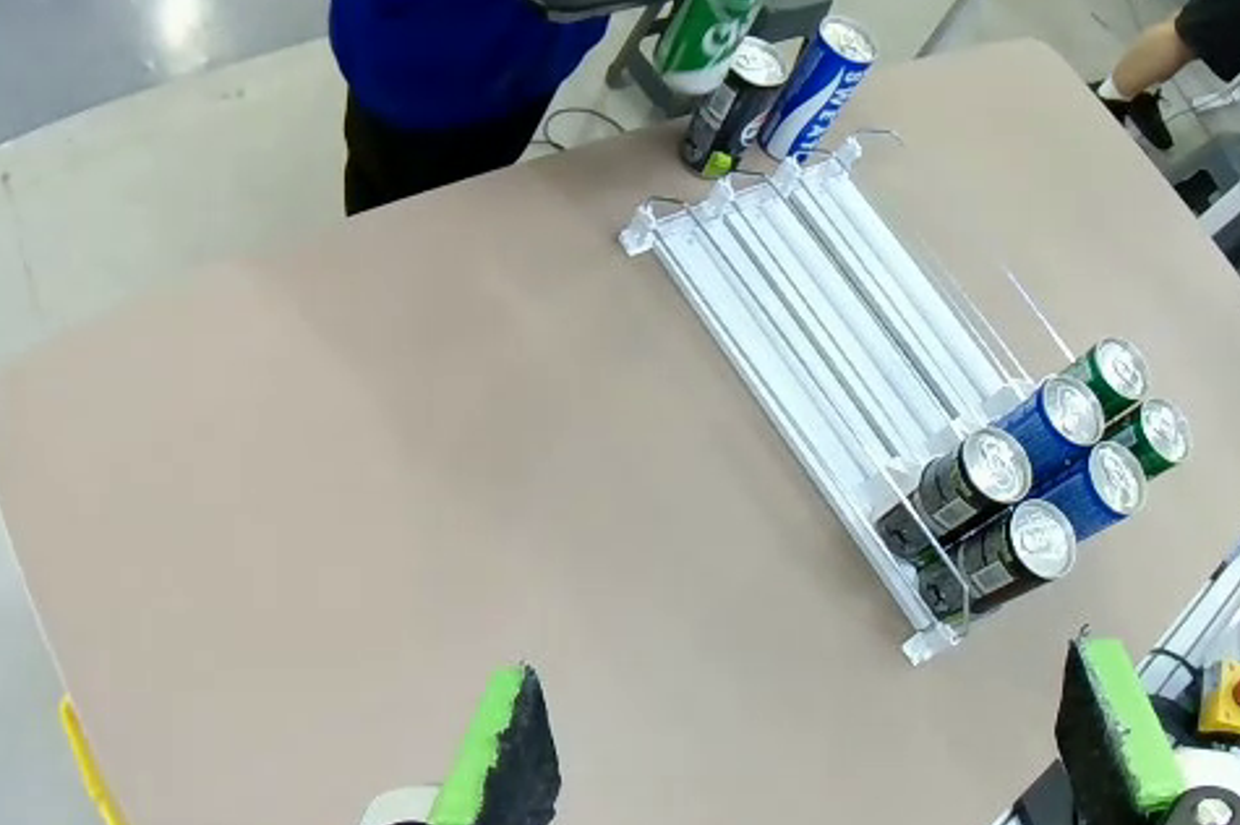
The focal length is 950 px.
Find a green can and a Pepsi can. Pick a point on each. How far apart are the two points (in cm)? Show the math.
Green can: at (1157, 432), depth ≈ 62.2 cm
Pepsi can: at (1058, 424), depth ≈ 58.7 cm
Difference in the image plane ≈ 8.9 cm
Depth difference = 62.2 - 58.7 = 3.5 cm
Straight-line distance = sqrt(difference in the image plane^2 + depth difference^2) = sqrt(8.9^2 + 3.5^2) = 9.6 cm
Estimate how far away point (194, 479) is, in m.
0.502
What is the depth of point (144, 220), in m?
1.445
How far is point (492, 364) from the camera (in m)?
0.611
